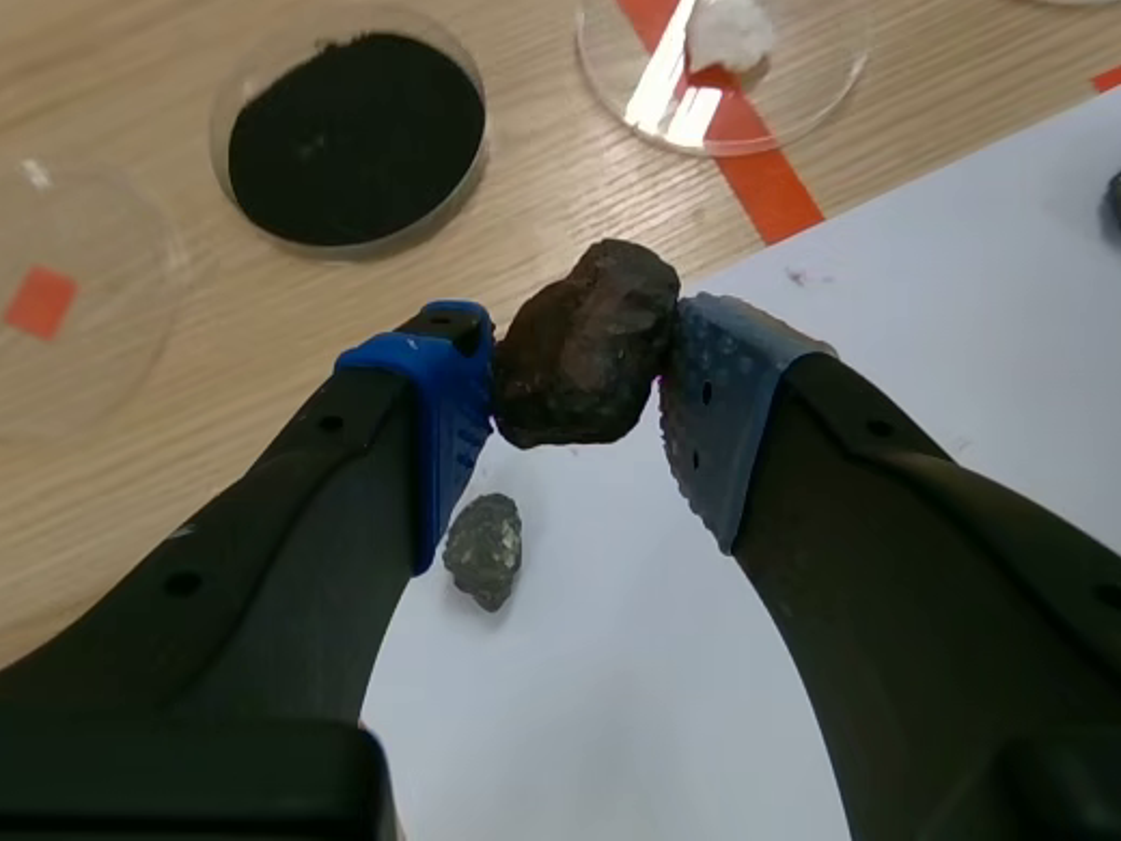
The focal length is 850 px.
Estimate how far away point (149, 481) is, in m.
0.24
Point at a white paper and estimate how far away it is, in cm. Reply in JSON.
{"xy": [928, 348], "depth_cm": 23.7}
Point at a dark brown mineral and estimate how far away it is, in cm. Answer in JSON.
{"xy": [589, 348], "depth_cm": 13.8}
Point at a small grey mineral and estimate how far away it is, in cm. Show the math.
Location: (486, 548)
Edges: (482, 497), (482, 607)
Apparent span = 607 - 497 = 110 px
Actual span ~ 2.7 cm
Depth = focal length * actual span / apparent span = 850 * 2.7 / 110 = 20.9 cm
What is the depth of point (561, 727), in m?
0.21
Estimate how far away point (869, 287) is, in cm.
24.3
